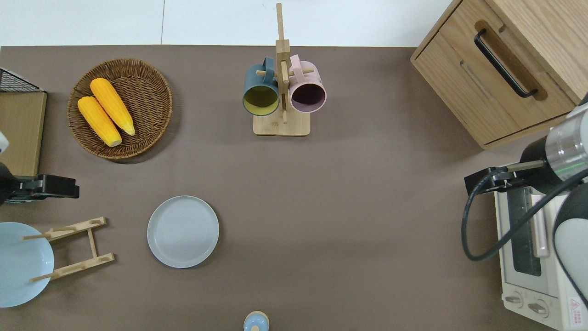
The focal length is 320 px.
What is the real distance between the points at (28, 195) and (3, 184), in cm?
5.4
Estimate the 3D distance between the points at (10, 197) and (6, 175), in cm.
4.6
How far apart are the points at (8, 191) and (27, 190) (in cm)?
2.5
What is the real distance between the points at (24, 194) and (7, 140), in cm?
11.0
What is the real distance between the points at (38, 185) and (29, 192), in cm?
2.4
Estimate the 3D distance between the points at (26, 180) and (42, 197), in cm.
3.8
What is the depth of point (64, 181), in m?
0.470
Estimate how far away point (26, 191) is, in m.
0.440
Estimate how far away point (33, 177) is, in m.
0.466
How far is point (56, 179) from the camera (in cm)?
45.9
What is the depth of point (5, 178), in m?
0.412
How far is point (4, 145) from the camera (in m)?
0.368
